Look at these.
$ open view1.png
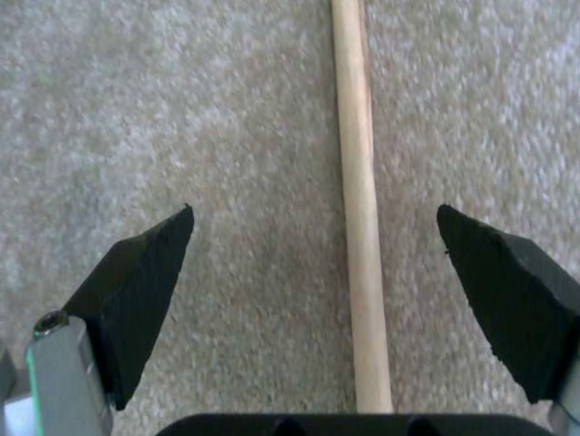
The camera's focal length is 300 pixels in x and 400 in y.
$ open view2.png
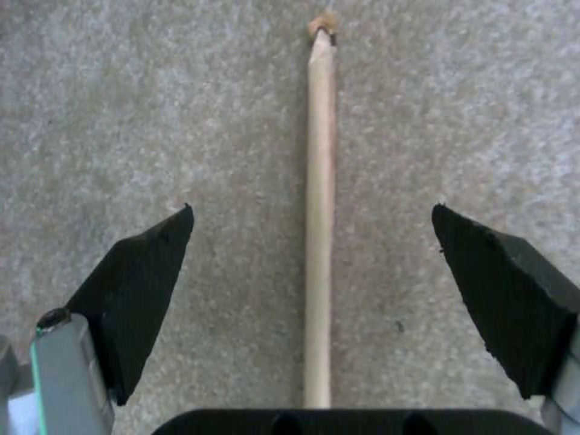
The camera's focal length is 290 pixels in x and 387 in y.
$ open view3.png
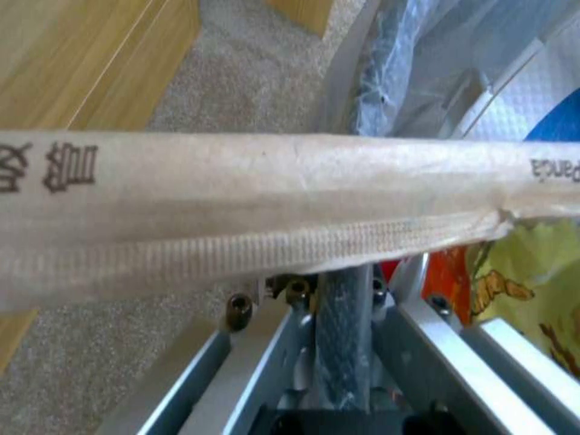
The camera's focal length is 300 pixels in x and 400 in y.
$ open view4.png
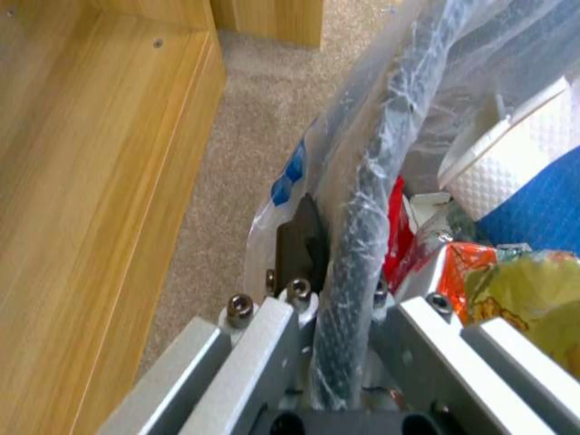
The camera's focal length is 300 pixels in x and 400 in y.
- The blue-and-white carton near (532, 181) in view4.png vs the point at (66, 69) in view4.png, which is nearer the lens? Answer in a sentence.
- It looks like the blue-and-white carton near (532, 181) in view4.png is nearer.
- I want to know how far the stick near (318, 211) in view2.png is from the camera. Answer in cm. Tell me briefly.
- I'd say 17.1 centimetres.
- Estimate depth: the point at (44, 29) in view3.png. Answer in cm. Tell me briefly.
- 26.2 centimetres or so.
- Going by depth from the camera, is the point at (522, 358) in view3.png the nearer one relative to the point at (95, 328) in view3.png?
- Yes
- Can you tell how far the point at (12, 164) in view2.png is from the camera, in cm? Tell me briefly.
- 20.3 centimetres or so.
